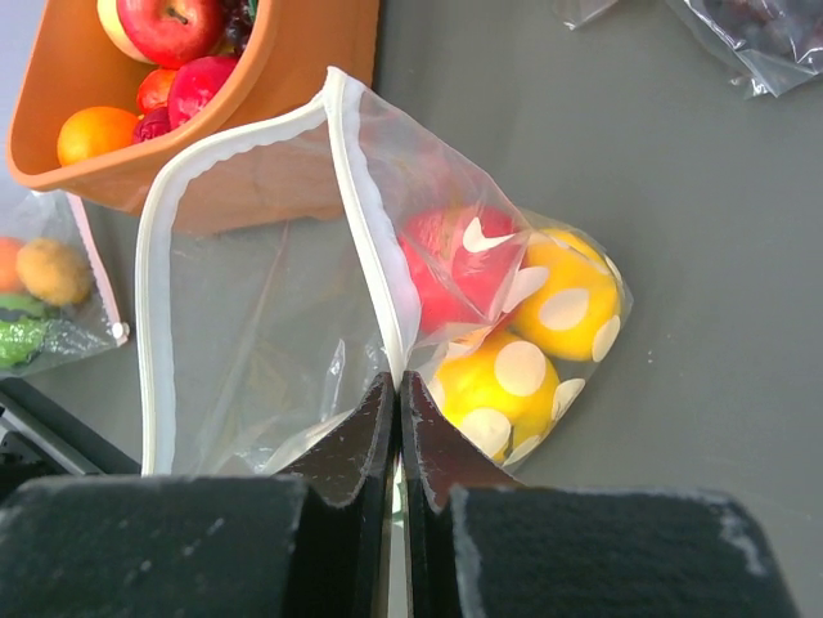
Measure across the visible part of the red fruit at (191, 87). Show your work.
Actual size ≈ 5.1 cm
Opposite edges: (168, 114), (220, 56)
Size in the image = √((220 - 168)² + (114 - 56)²) = 78 px
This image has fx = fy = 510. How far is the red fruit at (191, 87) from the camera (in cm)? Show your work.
Depth = focal length × actual size / size in the image = 510 × 5.1 / 78 = 33.3 cm
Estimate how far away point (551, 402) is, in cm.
28.1
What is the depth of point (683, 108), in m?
0.342
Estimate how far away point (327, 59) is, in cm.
36.8
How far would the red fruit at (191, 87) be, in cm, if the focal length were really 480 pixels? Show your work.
Depth = focal length × actual size / size in the image = 480 × 5.1 / 78 = 31.4 cm
